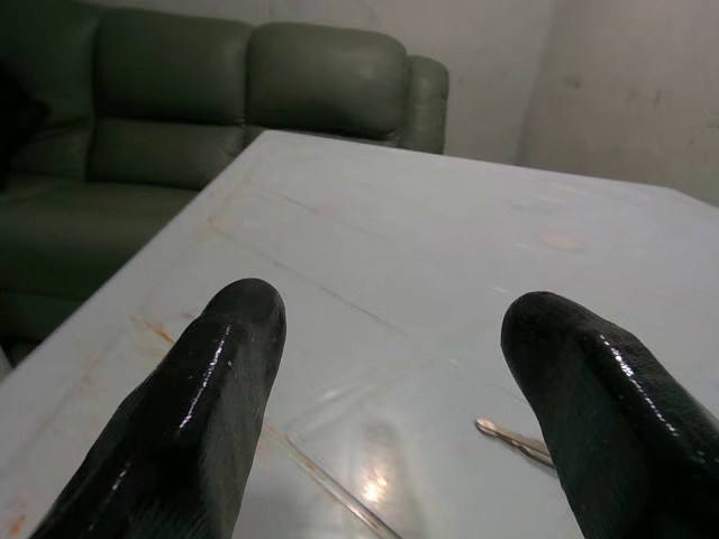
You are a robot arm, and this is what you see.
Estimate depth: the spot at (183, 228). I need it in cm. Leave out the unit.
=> 40.1
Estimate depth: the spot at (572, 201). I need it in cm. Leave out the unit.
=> 71.7
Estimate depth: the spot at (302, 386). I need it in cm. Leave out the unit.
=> 24.0
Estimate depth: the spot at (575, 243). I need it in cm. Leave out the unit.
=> 50.7
